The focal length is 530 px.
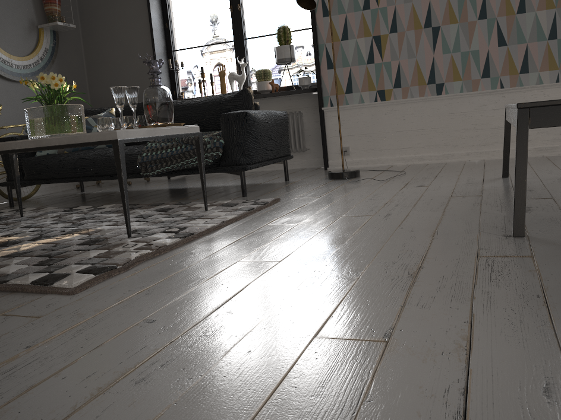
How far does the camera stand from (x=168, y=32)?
5.65m

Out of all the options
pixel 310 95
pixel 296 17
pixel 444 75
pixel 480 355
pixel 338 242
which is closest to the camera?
pixel 480 355

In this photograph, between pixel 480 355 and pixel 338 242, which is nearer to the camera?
pixel 480 355

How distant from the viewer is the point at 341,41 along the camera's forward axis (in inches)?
189

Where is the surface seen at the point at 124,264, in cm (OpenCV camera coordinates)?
(-55, 19, 190)

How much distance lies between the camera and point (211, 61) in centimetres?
3913

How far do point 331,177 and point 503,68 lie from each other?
69.4 inches

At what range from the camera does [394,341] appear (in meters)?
1.08

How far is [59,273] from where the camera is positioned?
1.85 meters

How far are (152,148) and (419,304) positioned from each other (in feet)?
9.44

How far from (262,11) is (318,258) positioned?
1497 inches

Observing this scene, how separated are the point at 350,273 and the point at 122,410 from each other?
0.82 metres

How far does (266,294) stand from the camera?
147 centimetres

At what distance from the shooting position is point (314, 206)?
2.90 m

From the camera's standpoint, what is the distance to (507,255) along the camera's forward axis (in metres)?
1.60

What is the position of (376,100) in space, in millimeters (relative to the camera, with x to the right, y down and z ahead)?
(884, -1009, 4772)

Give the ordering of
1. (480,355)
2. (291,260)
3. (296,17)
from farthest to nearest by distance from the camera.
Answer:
(296,17), (291,260), (480,355)

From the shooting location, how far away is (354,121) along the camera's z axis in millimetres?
4882

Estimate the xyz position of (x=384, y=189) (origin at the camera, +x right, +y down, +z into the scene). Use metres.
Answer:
(0.65, -0.13, 3.29)

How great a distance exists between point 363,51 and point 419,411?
4.33m

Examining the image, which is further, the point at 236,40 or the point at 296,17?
the point at 296,17

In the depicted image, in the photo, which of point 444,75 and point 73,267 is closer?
point 73,267

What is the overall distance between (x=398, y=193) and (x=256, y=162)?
111cm
